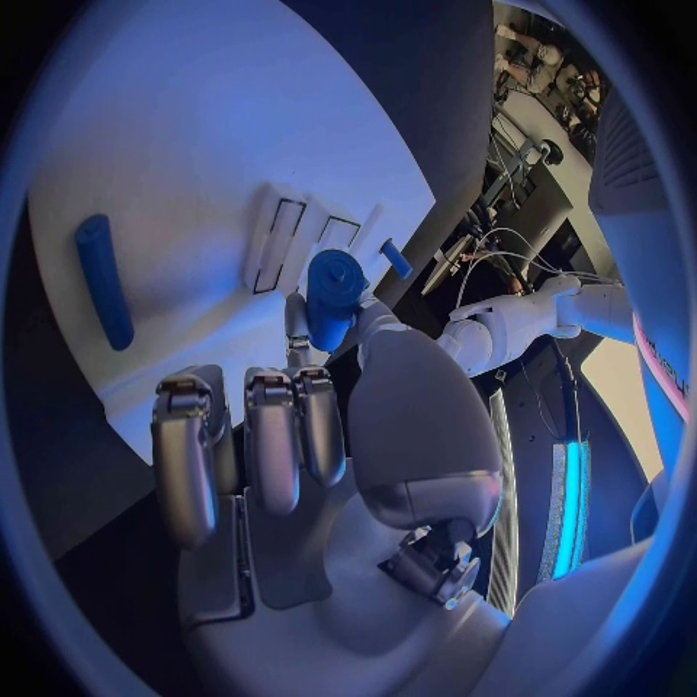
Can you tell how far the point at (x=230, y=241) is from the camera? It's 9.2 cm away.
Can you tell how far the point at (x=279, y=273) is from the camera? It's 12.4 cm away.
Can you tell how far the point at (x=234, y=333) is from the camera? It's 14.8 cm away.
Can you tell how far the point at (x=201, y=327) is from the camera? It's 11.4 cm away.
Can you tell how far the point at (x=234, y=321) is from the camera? It's 14.0 cm away.
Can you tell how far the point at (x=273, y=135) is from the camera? It's 6.7 cm away.
